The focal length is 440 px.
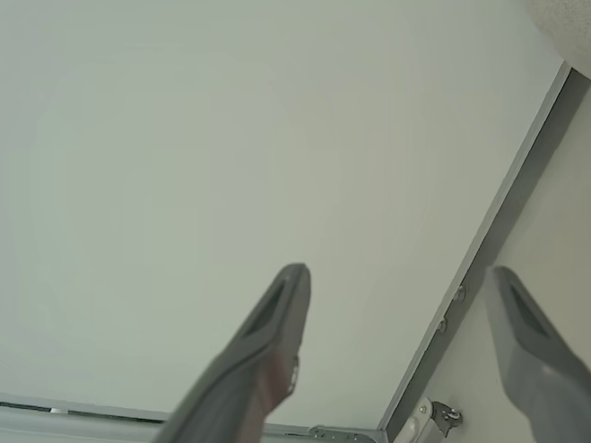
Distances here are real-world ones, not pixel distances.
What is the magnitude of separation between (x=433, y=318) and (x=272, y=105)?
1.760 ft

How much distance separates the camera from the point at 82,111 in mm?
706

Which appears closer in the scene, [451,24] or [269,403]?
[269,403]

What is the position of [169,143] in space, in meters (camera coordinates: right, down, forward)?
(-0.185, -0.117, 0.737)

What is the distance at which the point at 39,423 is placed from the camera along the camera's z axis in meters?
0.89

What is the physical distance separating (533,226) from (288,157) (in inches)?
18.26

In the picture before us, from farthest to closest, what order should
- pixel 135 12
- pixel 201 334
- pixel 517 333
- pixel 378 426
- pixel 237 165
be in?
pixel 378 426, pixel 201 334, pixel 237 165, pixel 135 12, pixel 517 333

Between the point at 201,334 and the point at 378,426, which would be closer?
the point at 201,334

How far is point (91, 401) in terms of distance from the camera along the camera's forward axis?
96.9 centimetres

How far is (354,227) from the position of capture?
2.646 feet

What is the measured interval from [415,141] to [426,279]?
0.936 ft

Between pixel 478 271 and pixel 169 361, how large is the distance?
683 mm

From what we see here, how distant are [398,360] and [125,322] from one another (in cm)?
56.5

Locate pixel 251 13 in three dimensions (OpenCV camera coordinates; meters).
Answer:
(-0.055, -0.287, 0.665)

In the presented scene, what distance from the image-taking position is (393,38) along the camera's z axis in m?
0.67

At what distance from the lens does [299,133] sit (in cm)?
73.7

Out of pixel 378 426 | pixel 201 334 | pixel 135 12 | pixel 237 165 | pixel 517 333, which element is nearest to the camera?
pixel 517 333

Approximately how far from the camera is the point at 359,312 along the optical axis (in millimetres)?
893

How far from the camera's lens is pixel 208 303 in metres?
0.87

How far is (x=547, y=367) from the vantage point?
67mm

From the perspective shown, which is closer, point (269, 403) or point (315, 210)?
point (269, 403)

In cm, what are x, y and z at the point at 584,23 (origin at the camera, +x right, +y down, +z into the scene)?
(21.0, -14.7, 30.2)

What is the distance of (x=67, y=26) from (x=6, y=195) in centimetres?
27.3
